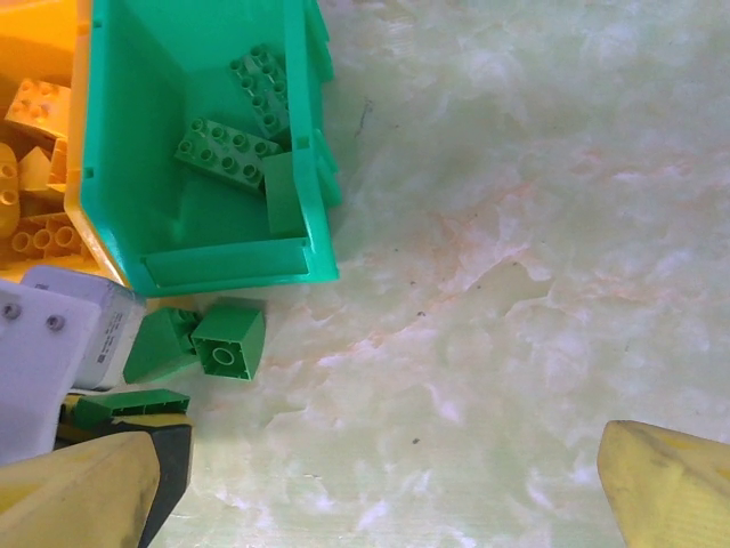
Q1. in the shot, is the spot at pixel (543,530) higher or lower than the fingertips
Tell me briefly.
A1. The spot at pixel (543,530) is lower in the shot.

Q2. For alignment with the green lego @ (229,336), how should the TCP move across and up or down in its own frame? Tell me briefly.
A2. Shift 3.1 inches to the left and 2.5 inches down.

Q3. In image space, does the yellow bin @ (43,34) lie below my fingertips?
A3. No.

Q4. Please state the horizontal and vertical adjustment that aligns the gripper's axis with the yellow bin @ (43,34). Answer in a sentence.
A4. Move the gripper 8.1 inches to the left and 3.7 inches up.

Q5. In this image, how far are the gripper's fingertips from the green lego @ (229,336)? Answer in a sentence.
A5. From the fingertips, the distance to the green lego @ (229,336) comes to 6.9 inches.

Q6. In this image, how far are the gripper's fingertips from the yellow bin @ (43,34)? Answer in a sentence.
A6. From the fingertips, the distance to the yellow bin comes to 13.1 inches.

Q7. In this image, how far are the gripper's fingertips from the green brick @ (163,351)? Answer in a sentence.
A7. From the fingertips, the distance to the green brick @ (163,351) comes to 7.8 inches.

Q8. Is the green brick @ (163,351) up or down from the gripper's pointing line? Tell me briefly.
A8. You'd move down.

